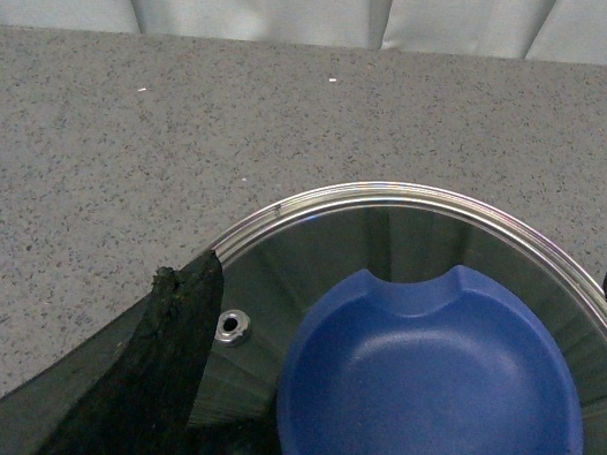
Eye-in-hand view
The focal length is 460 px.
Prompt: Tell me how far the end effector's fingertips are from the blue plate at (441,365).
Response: Looks like 0.021 m.

